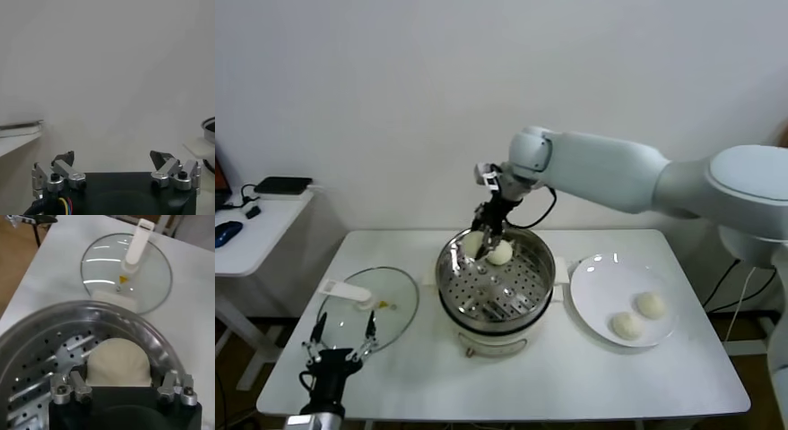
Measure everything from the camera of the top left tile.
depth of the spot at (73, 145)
0.71m

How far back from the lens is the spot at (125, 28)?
0.66m

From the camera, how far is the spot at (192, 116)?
0.65m

